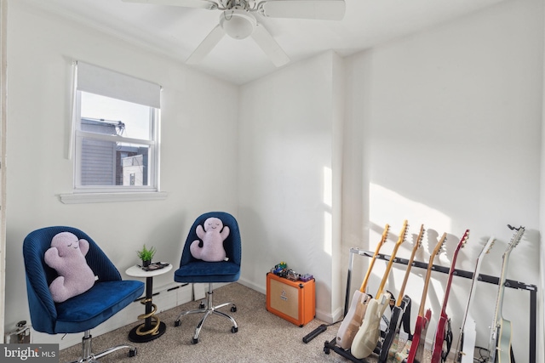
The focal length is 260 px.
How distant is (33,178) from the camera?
1.85m

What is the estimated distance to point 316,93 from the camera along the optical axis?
2.46 m

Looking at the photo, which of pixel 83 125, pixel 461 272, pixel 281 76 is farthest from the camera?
pixel 281 76

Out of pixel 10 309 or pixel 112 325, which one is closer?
pixel 10 309

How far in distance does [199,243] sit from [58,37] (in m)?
2.02

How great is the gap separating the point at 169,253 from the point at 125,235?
0.47m

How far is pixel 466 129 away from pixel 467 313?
1.21 m

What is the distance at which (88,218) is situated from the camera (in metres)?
2.11

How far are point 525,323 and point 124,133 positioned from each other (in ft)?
11.0

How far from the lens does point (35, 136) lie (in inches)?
73.4

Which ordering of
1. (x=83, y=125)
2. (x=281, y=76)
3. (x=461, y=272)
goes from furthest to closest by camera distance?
(x=281, y=76) → (x=83, y=125) → (x=461, y=272)

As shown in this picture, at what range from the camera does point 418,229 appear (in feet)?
6.67

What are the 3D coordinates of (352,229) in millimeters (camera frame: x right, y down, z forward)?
(750, 453, 2406)

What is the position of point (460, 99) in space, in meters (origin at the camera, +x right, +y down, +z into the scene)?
(1.36, -0.59, 1.86)

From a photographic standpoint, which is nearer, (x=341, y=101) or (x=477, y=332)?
(x=477, y=332)

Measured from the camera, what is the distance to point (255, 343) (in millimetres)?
2033

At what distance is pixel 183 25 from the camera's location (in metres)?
2.05

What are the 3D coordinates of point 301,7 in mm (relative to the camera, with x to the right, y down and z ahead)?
(157, -935, 1383)

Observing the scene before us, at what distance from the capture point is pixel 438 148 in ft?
6.40

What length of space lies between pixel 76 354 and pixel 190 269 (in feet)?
3.12

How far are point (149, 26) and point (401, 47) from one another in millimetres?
2074

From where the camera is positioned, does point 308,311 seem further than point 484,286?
Yes

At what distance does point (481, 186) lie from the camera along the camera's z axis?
1772 millimetres
